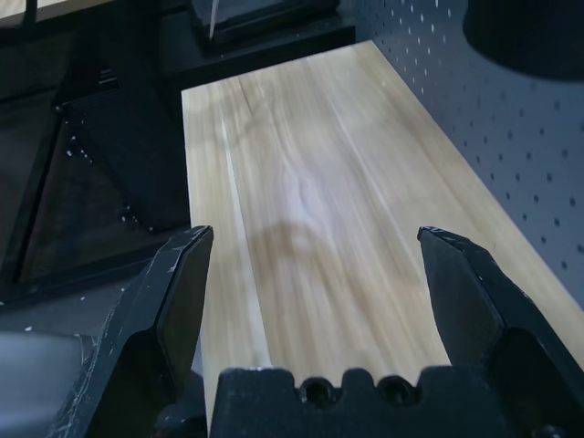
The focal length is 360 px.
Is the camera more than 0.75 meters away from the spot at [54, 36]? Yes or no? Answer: No.
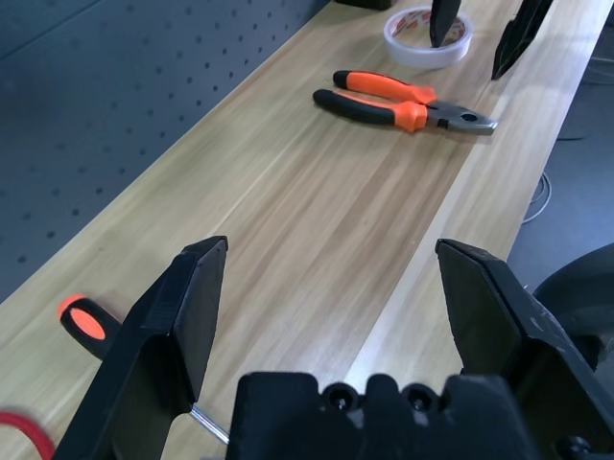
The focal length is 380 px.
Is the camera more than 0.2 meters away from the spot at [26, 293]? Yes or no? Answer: Yes.
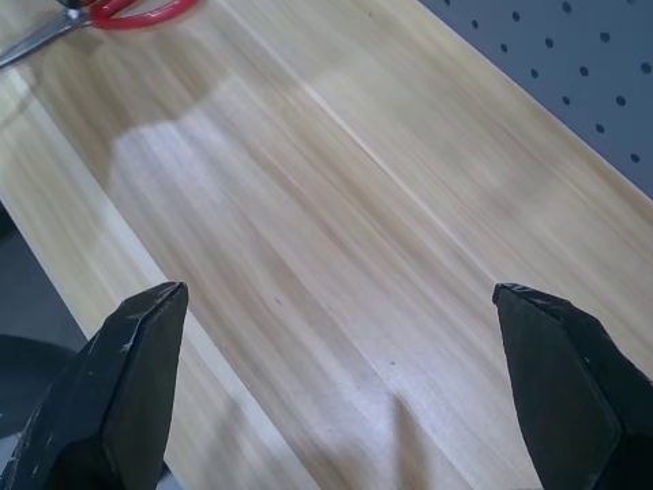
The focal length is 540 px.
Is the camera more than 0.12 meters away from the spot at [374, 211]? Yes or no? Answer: Yes.
